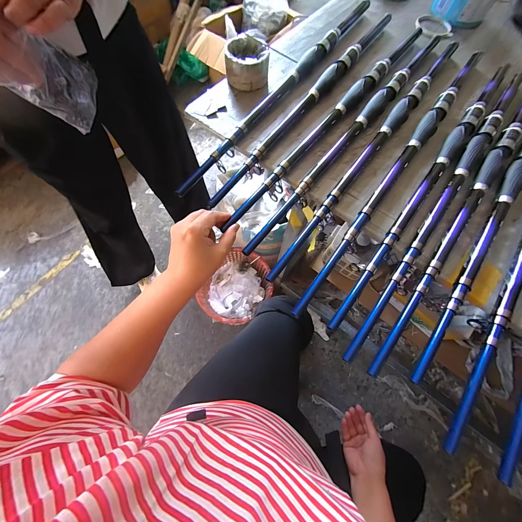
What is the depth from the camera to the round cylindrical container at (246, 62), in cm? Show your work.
Opposite edges: (246, 34), (246, 92)
Real size parallel to the image plane ≈ 11.0 cm
Size in pixels = 92 - 34 = 58 px
Focal length ≈ 240 px
Distance = focal length * real size / size in pixels = 240 * 11.0 / 58 = 45.5 cm
